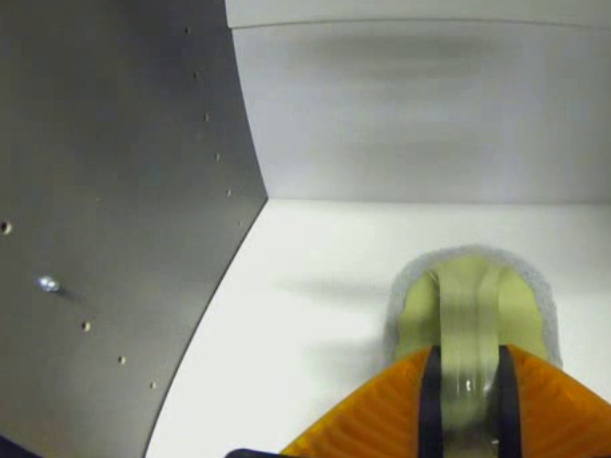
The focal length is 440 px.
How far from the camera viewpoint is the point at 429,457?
8.2 cm

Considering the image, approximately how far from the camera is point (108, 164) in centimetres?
18.8

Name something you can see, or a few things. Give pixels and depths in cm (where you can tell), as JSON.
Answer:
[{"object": "cabinet floor", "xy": [298, 327], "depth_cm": 24.2}, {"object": "open cabinet", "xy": [59, 114]}, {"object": "white back wall", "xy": [460, 114], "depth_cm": 26.1}]

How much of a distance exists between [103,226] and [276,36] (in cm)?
17.2

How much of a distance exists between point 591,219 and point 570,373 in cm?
14.4

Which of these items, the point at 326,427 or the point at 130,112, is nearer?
the point at 326,427

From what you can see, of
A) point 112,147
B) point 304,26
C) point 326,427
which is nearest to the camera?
point 326,427

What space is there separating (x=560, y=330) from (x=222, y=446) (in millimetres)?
187

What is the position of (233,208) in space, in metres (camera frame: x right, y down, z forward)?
(-0.051, -0.014, 0.302)

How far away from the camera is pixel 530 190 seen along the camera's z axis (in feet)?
0.936

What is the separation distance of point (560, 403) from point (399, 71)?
232mm

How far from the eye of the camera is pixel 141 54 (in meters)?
0.195

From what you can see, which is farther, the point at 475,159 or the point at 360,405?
the point at 475,159

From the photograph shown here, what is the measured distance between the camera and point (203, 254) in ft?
0.883

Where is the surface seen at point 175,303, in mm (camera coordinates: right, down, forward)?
(-76, 49, 239)

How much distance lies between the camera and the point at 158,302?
0.224 m

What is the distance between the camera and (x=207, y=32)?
0.244m

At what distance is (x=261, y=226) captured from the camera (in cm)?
32.3
